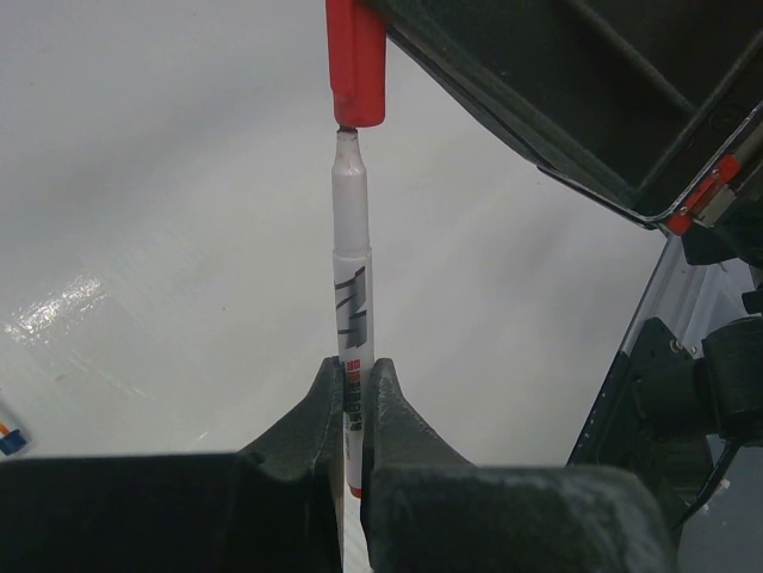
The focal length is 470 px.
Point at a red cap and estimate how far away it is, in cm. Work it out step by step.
Position in the image: (355, 29)
Opposite edges: (329, 63), (384, 63)
Apparent span = 384 - 329 = 55 px
True span ~ 1.1 cm
Depth = focal length * true span / apparent span = 470 * 1.1 / 55 = 9.4 cm
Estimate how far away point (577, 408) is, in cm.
39.7
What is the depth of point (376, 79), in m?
0.09
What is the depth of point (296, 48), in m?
0.39
